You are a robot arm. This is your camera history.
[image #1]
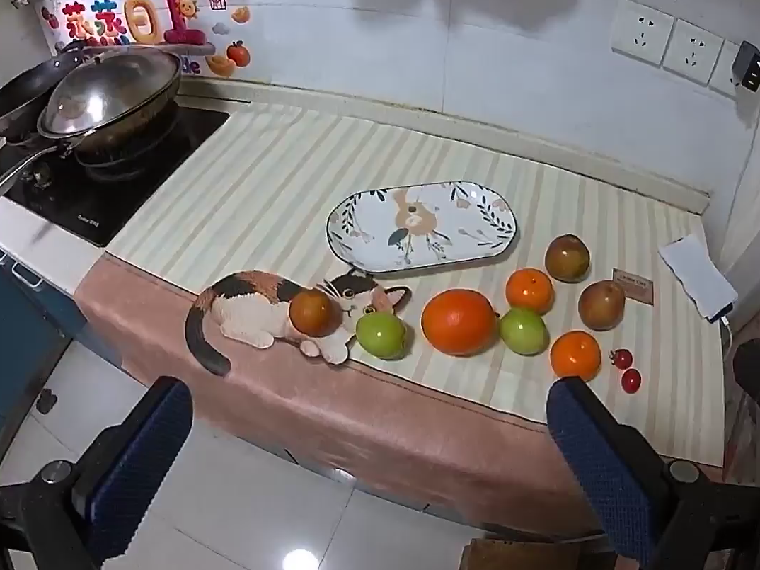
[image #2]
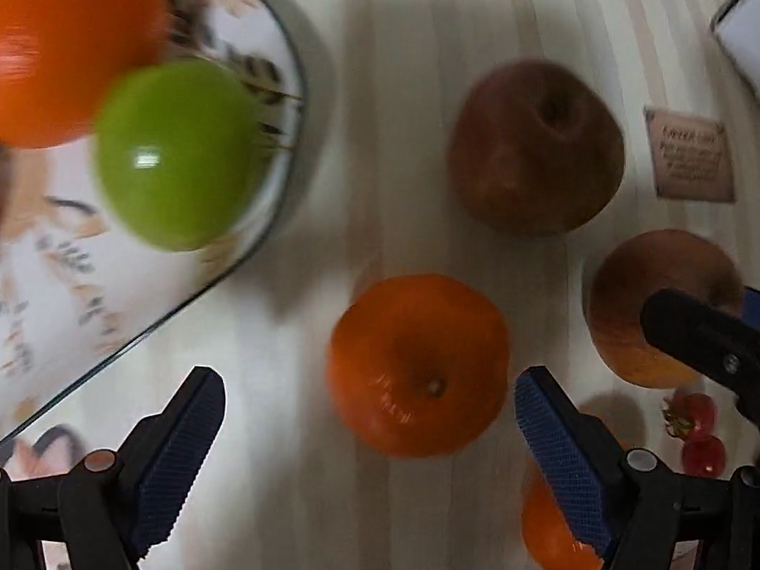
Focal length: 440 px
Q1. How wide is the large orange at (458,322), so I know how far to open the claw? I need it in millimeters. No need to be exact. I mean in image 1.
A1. 92

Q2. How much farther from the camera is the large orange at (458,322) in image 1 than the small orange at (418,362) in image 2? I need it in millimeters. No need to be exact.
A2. 356

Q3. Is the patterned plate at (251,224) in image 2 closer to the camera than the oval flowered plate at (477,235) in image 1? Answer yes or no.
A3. Yes

